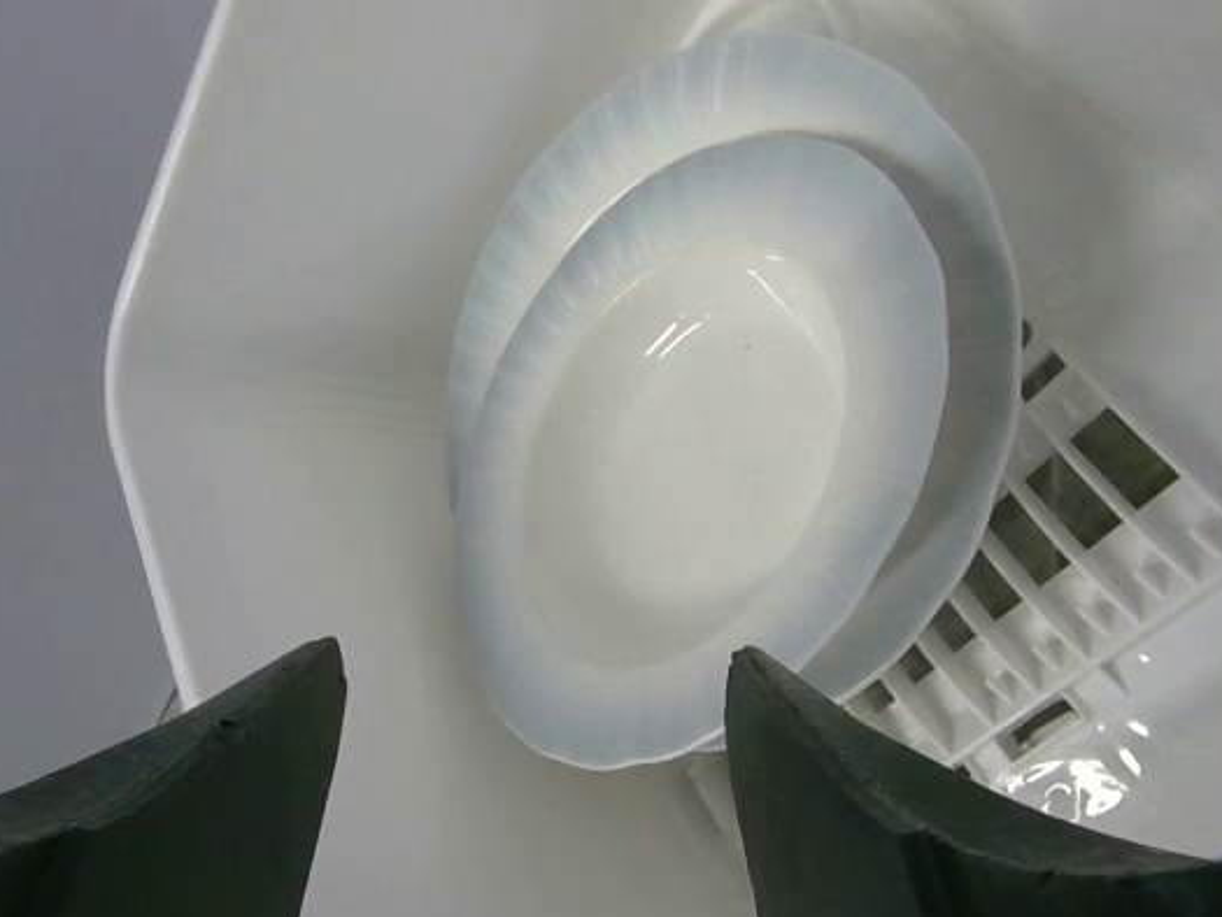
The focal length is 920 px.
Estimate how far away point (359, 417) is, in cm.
37.3
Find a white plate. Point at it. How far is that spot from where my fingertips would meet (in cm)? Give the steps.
Where the fingertips would meet: pixel (527, 667), depth ~ 14.9 cm
White plate: pixel (699, 455), depth ~ 30.8 cm
Forward = object depth - fingertip depth = 30.8 - 14.9 = 15.9 cm
Right of the fingertips ~ 5.2 cm
Down from the fingertips ~ -5.2 cm
Total distance = sqrt(forward**2 + right**2 + down**2) = sqrt(15.9**2 + 5.2**2 + (-5.2)**2) = 17.5 cm
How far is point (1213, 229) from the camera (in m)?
0.209
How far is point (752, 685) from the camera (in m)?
0.126
